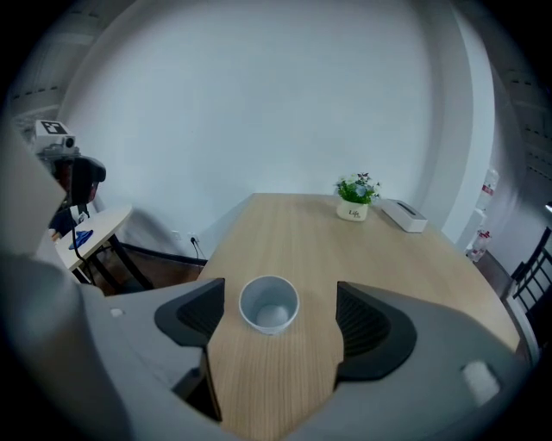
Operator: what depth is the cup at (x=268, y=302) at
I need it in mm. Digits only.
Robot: 212
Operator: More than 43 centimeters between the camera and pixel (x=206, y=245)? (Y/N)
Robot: Y
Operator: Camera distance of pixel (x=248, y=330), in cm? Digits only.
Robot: 18.6
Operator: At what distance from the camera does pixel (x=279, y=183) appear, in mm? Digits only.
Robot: 715
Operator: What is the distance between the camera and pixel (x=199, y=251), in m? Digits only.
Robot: 1.079
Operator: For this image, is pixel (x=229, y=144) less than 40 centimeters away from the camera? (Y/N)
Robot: N
